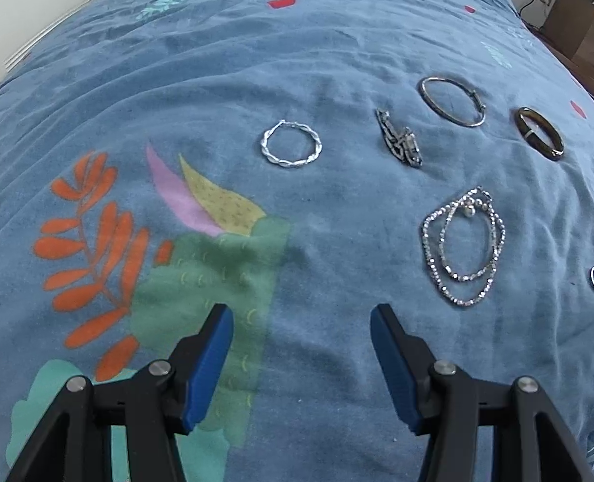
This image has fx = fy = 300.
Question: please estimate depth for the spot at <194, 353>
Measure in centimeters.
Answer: 8.4 cm, roughly.

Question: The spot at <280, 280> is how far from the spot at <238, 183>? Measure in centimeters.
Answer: About 6.4 cm.

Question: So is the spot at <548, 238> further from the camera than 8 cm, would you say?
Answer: Yes.

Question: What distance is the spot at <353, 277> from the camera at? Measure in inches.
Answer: 6.1 in, roughly.

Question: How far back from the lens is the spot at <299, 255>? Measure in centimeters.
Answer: Looks like 15.6 cm.

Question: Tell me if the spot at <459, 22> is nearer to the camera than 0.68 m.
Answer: Yes.

